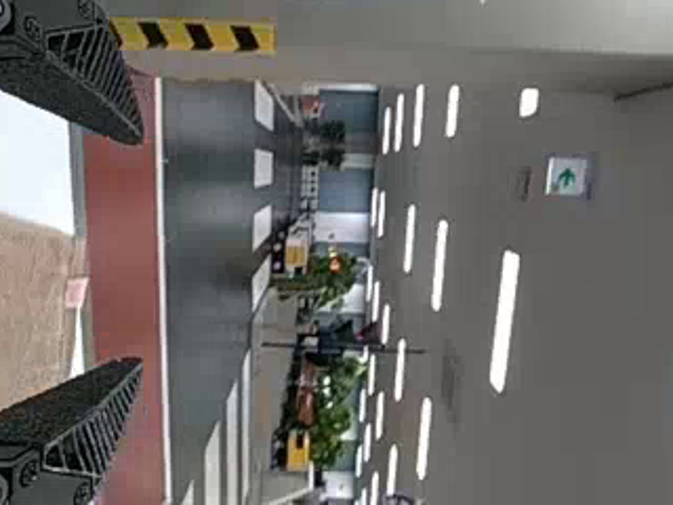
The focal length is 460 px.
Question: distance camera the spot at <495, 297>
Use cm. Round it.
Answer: 442 centimetres.

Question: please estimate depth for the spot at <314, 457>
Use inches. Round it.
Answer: It's 388 inches away.

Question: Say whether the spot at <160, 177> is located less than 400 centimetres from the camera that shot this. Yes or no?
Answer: yes

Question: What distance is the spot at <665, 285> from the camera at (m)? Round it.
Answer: The camera is 2.24 metres from the spot at <665, 285>.

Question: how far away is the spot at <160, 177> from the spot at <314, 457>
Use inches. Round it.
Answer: About 339 inches, straight-line.

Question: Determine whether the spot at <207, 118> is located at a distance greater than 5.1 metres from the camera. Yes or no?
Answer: no

